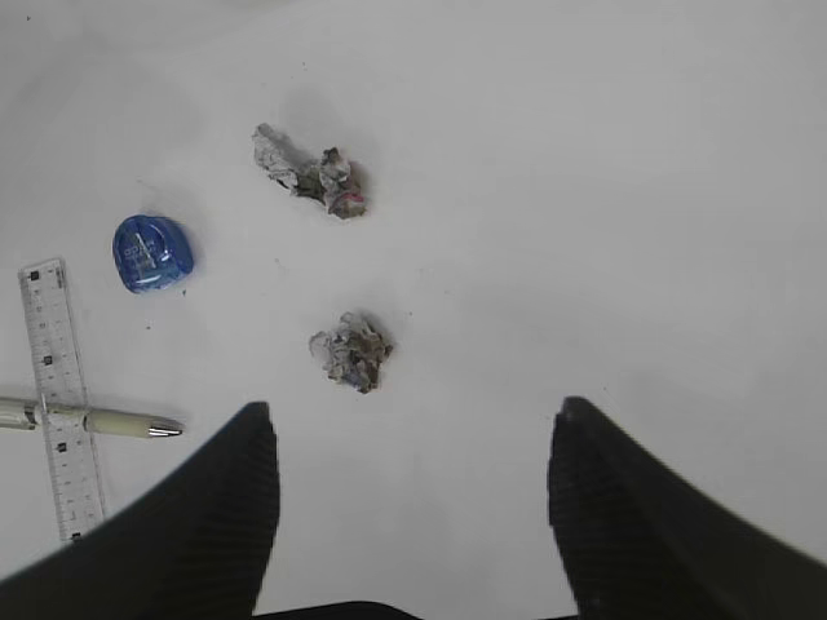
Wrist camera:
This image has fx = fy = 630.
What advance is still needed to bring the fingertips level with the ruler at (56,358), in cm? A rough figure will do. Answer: 22
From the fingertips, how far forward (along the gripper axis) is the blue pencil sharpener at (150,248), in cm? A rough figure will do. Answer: 22
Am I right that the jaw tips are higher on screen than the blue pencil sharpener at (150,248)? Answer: no
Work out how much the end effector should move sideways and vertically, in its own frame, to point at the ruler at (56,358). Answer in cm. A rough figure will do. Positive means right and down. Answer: (-20, 12)
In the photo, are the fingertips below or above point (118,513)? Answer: above
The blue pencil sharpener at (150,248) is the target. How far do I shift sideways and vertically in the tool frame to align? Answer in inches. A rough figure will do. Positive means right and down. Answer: (-5, 2)
